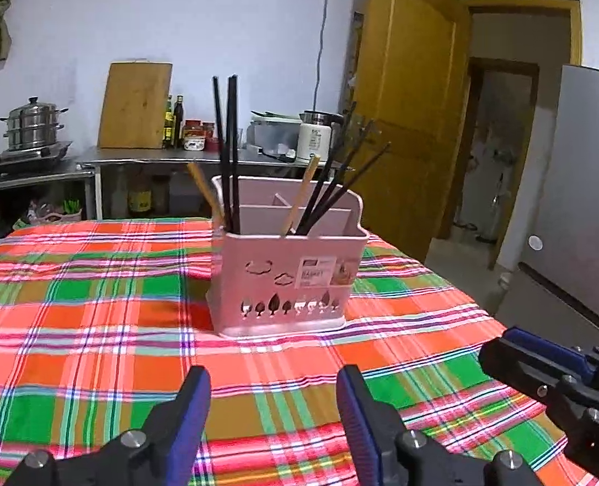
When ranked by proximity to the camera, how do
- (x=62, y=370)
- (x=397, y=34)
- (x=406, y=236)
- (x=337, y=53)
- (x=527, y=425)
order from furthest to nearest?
(x=406, y=236)
(x=337, y=53)
(x=397, y=34)
(x=527, y=425)
(x=62, y=370)

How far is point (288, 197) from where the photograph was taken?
384mm

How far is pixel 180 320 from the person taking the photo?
0.326 meters

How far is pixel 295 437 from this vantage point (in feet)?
0.726

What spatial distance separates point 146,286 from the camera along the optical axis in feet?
1.191

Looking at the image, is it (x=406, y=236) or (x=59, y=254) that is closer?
(x=59, y=254)

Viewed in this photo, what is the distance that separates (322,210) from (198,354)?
0.172 m

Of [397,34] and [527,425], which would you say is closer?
[527,425]

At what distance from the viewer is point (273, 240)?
11.58 inches

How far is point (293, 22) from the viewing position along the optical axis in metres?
1.598

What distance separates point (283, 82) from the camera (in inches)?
67.67

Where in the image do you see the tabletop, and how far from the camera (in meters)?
(0,375), 0.190 meters

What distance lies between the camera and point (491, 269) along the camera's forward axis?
2.873 meters

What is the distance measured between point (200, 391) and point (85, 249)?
1.537ft

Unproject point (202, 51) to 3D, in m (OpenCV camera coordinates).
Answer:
(-0.459, -0.988, 1.474)

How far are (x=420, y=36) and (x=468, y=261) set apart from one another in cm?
212.0

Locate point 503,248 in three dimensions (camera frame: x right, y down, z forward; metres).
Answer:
(1.940, -0.009, 2.801)

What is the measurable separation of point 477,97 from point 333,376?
3.732 m
